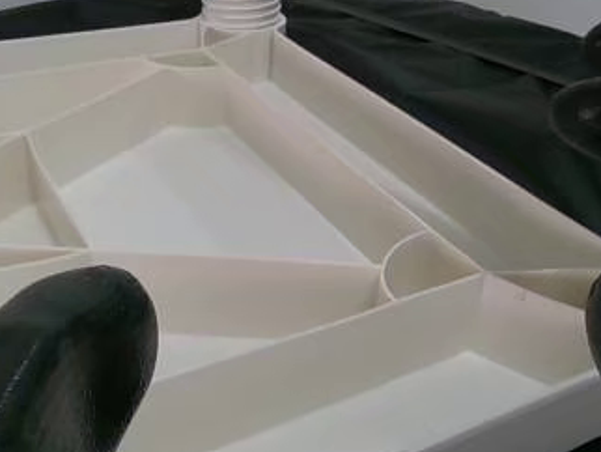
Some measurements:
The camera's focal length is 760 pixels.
pixel (585, 135) camera range	21 centimeters
pixel (84, 441) camera range	8 centimeters
lens-to-pixel (88, 155) distance	34 centimeters
pixel (230, 62) depth from viewpoint	43 centimeters
pixel (594, 316) range from camera	10 centimeters
